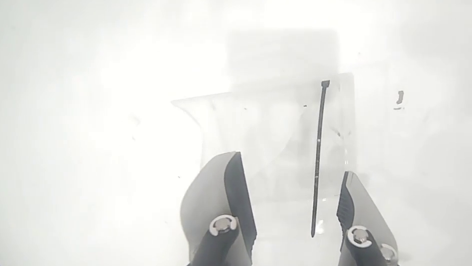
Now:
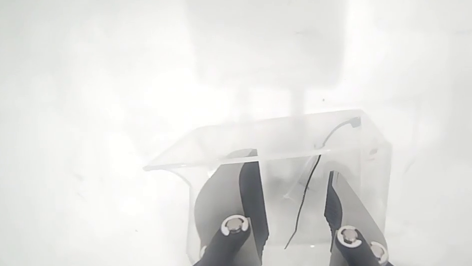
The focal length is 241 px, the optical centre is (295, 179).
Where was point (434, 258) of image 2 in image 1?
[445, 218]
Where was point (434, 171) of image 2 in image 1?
[445, 126]
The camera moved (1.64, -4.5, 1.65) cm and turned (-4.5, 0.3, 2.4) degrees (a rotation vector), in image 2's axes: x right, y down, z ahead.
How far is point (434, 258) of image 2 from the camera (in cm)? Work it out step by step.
Match in image 1: (445, 218)
Lens distortion: small
Corrected for the turn = (445, 218) rotated by (4.5, -0.3, -2.4) degrees = (443, 193)
Parallax in y = 193 − 258 = -65 px
Pixels from centre = 193 − 179 = 14 px
Depth = (focal length × move down − pixels from centre × move ahead) / parallax = (241 × (-4.5) − 14 × 1.65) / (-65) = (-1084.5 − 23.1) / (-65) = -1107.6 / (-65) = 17.0 cm
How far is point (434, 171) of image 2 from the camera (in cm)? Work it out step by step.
Match in image 1: (445, 126)
Lens distortion: small
Corrected for the turn = (445, 126) rotated by (4.5, -0.3, -2.4) degrees = (444, 100)
Parallax in y = 100 − 171 = -71 px
Pixels from centre = 100 − 179 = -79 px
Depth = (focal length × move down − pixels from centre × move ahead) / parallax = (241 × (-4.5) − (-79) × 1.65) / (-71) = (-1084.5 − (-130.35)) / (-71) = -954.15 / (-71) = 13.4 cm
